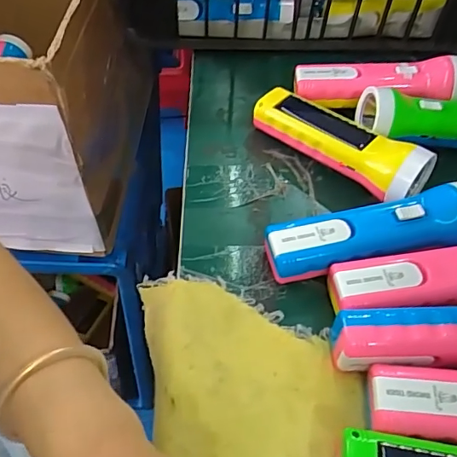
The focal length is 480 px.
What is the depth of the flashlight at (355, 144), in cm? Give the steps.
Edges: (253, 107), (427, 181)
Physical size ≈ 16.6 cm
Size in the image = √((427 - 253)² + (181 - 107)²) = 189 px
Depth = focal length × physical size / size in the image = 480 × 16.6 / 189 = 42.2 cm
